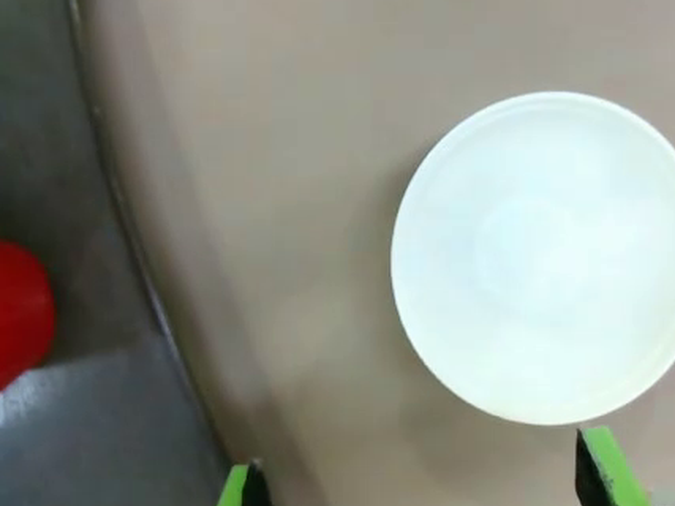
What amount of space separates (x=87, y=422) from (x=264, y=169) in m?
0.137

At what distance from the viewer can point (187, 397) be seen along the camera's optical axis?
0.759 feet

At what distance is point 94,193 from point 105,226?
15 millimetres

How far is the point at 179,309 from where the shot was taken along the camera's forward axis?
0.745 ft

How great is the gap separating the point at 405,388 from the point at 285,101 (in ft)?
0.413

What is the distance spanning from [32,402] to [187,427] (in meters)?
0.075

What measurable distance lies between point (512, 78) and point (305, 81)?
0.086 meters

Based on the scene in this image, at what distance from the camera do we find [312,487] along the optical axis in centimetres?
23.4

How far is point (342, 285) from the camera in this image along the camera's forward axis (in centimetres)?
22.7

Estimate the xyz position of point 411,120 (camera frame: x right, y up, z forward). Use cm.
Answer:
(2.9, 5.3, 22.4)

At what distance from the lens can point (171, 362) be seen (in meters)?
0.230

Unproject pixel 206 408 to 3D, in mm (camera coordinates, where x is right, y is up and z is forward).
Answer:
(-55, -65, 230)

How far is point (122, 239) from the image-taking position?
0.738ft

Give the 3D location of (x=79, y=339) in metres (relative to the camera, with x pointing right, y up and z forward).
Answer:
(-0.111, -0.037, 0.229)

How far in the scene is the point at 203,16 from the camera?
217mm

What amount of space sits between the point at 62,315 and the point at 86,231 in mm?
38

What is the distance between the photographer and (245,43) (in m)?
0.219

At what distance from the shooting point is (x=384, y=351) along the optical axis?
0.756ft
